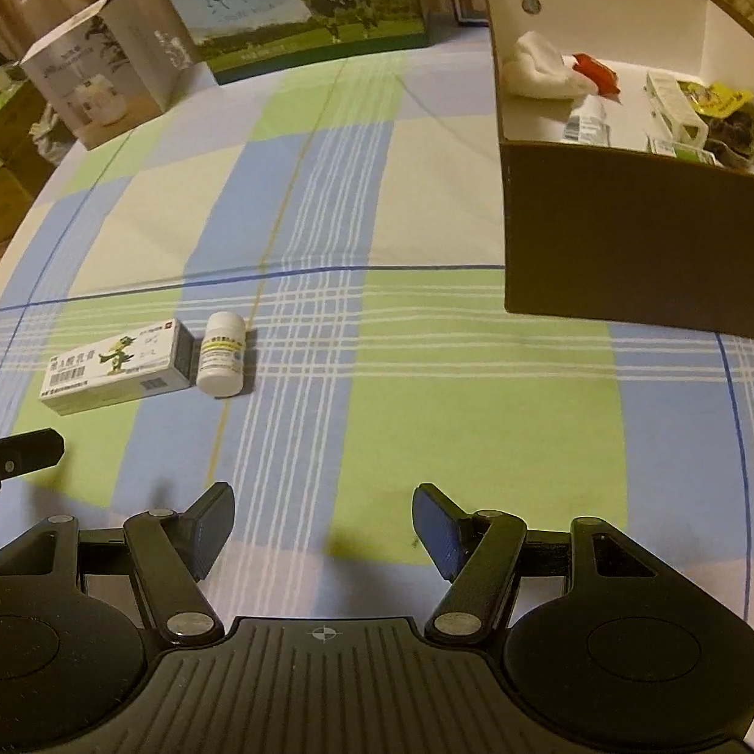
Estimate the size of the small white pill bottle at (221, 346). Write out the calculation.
True size ≈ 5.3 cm
Endpoints: (218, 398), (224, 312)
Apparent size = sqrt((224 - 218)^2 + (398 - 312)^2) = 86 px
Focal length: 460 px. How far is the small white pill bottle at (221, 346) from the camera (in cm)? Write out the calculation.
Depth = focal length * true size / apparent size = 460 * 5.3 / 86 = 28.3 cm
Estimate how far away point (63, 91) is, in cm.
43.3
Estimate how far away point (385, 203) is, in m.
0.307
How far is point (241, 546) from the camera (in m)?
0.228
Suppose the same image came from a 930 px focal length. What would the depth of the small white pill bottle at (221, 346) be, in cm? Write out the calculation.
Depth = focal length * true size / apparent size = 930 * 5.3 / 86 = 57.3 cm
